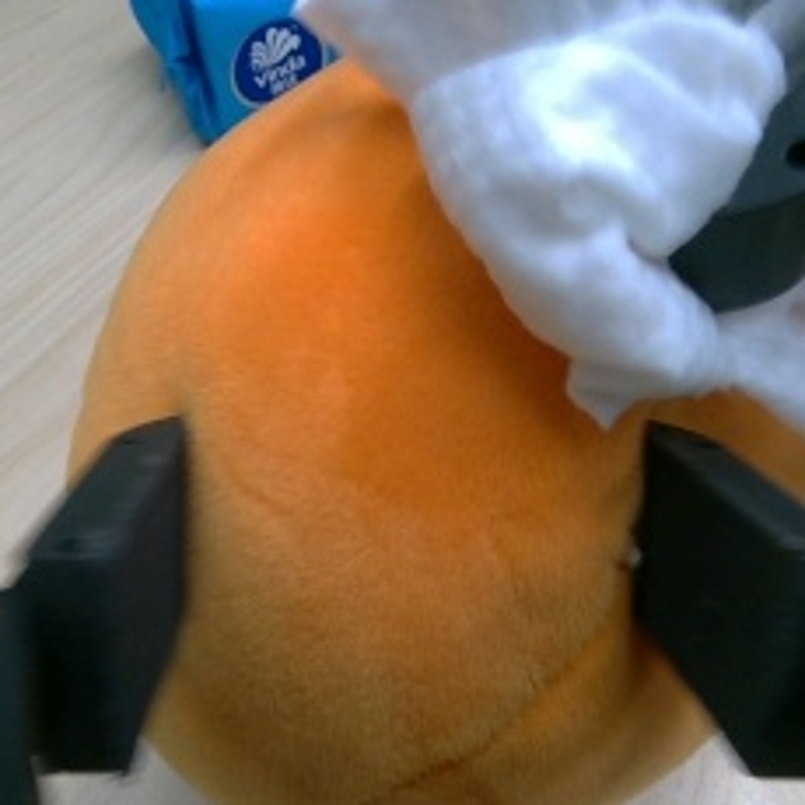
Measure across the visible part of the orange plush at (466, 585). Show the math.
True size ~ 8.9 cm
Opposite edges: (119, 295), (678, 762)
Size in the image = sqrt((678 - 119)**2 + (762 - 295)**2) = 728 px
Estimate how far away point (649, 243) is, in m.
0.07
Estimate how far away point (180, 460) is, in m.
0.08
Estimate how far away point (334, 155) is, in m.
0.09
